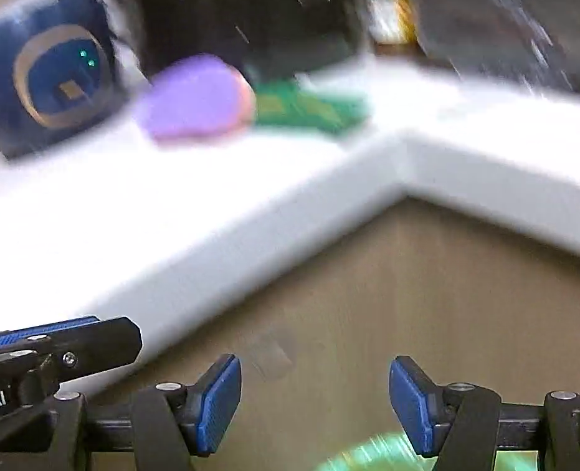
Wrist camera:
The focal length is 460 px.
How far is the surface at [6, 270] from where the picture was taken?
293 mm

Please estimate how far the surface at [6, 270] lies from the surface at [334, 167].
255 mm

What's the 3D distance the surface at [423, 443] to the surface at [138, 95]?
732 mm

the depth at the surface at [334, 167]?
344 mm

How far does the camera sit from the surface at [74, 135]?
564 mm

